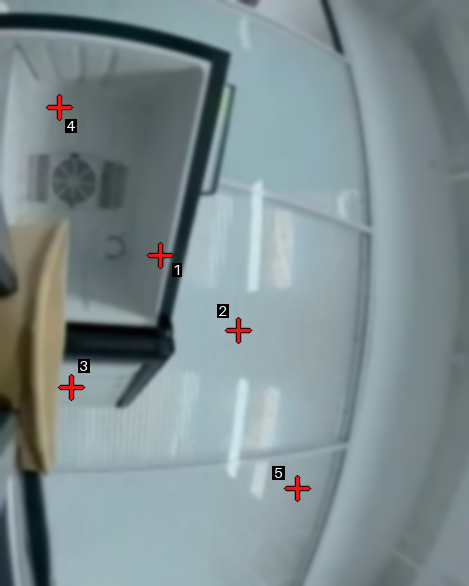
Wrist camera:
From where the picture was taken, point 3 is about 46.7cm away.
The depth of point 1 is 42.3cm.
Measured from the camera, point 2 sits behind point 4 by 68.5cm.
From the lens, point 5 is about 123.6cm away.
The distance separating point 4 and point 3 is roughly 52.8cm.
